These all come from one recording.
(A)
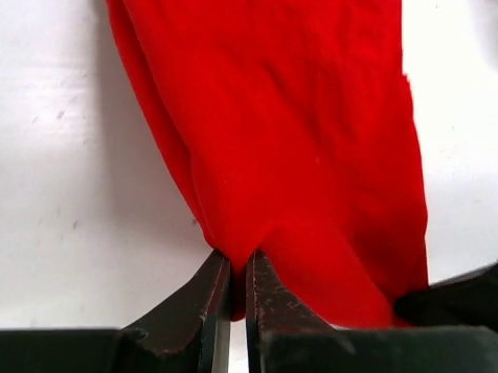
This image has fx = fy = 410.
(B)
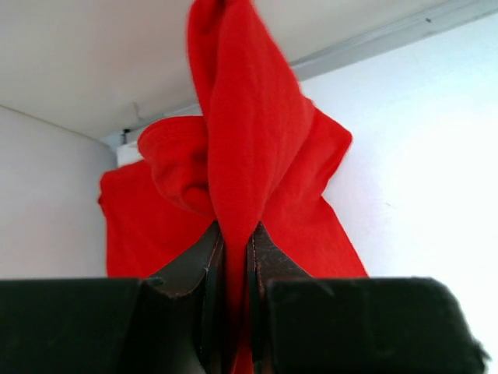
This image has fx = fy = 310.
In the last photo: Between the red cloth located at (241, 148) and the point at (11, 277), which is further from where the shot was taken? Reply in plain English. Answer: I think the point at (11, 277).
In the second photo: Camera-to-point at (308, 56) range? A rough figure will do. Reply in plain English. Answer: Somewhere near 0.40 metres.
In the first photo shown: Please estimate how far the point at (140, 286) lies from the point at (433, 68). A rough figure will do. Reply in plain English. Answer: They're about 0.33 metres apart.
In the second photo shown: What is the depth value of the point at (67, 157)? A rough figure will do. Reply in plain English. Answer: About 0.47 metres.
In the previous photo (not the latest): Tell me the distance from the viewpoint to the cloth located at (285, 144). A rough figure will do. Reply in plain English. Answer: 0.28 metres from the camera.
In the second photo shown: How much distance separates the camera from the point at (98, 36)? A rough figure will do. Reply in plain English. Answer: It's 0.31 metres away.
